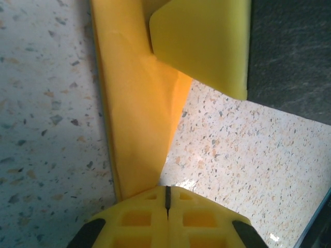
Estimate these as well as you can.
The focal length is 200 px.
From where this photo was taken, how far away is the orange paper at pixel (137, 113) in cm? Use a full sentence.
Seen from the camera, the orange paper at pixel (137, 113) lies at a depth of 7.7cm.
I'm the arm. In my wrist camera, how far is the orange paper at pixel (137, 113) above or below where I'm pointing in cm? Use a full sentence.
To line the gripper up with the orange paper at pixel (137, 113) in its own frame, it must move 4.1cm up.
Camera view: the orange paper at pixel (137, 113) left or right of the gripper? Use a full sentence.
Relative to my fingers, the orange paper at pixel (137, 113) is on my left.
